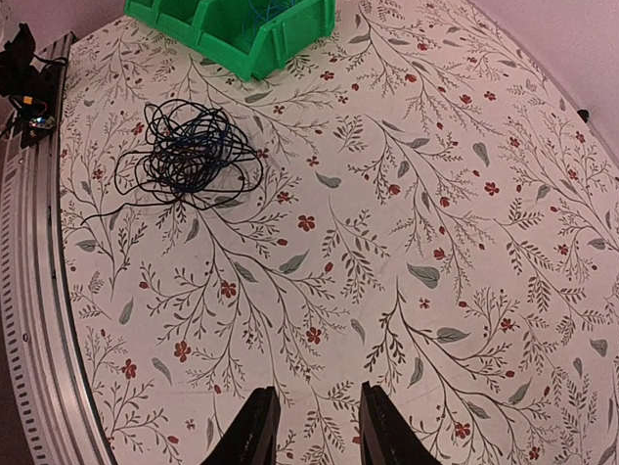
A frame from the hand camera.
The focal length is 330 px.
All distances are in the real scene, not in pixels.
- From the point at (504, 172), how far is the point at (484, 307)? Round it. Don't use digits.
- Six inches.
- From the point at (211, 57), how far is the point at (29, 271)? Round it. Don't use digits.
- Fourteen inches.
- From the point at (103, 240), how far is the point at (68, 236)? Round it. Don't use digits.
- Two inches.
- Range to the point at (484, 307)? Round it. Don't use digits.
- Eleven inches.
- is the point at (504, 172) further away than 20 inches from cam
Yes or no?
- No.
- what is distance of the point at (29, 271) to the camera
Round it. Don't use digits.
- Twelve inches.
